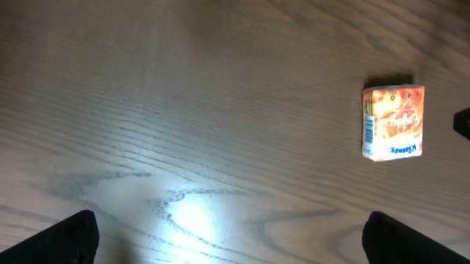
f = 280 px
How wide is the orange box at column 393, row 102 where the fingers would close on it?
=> I'd put it at 5.7 centimetres.
